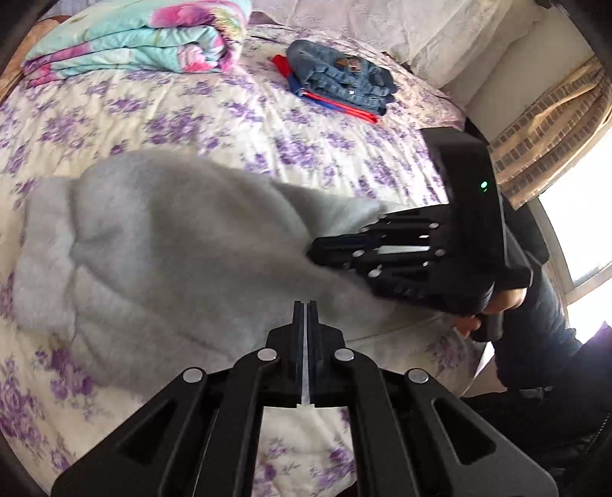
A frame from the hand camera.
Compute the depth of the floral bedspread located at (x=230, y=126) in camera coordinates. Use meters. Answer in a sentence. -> In this image, the depth of the floral bedspread located at (x=230, y=126) is roughly 0.225 meters.
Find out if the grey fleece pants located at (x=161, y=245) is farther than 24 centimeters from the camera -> no
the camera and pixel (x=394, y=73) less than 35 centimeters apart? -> no
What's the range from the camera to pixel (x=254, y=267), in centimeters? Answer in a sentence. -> Pixel (x=254, y=267) has a depth from the camera of 15.9 centimeters.
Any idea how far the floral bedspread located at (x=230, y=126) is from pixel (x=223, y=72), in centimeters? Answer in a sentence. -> Measured point to point, the floral bedspread located at (x=230, y=126) and pixel (x=223, y=72) are 15.5 centimeters apart.
